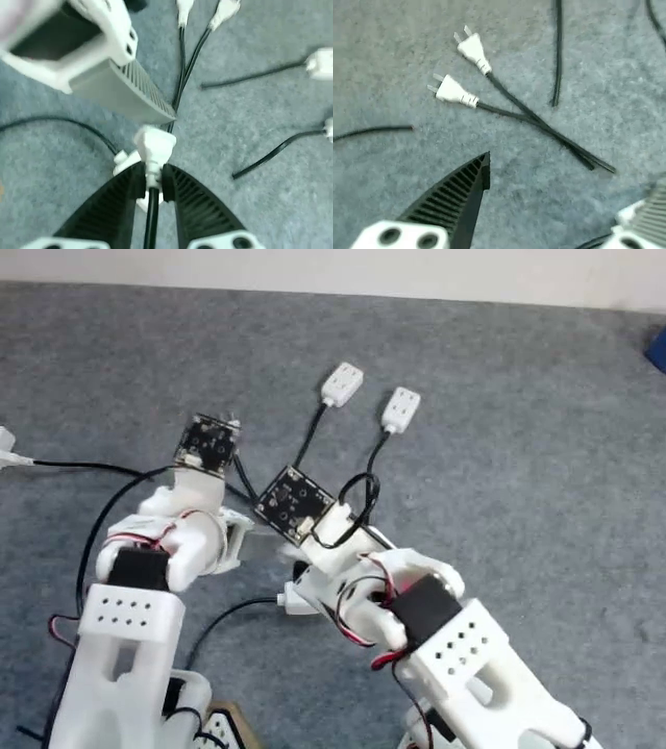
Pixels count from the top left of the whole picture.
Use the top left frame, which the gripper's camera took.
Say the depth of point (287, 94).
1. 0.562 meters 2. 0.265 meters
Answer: 2
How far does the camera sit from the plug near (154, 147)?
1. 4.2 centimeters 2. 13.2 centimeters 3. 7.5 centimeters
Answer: 2
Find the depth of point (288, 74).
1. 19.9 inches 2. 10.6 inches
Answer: 2
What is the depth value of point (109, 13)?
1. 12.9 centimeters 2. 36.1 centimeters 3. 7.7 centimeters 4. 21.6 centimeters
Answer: 3
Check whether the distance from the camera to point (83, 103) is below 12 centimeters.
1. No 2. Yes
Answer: 1
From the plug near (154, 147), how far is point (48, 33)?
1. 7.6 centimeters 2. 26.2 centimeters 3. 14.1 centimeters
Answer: 1
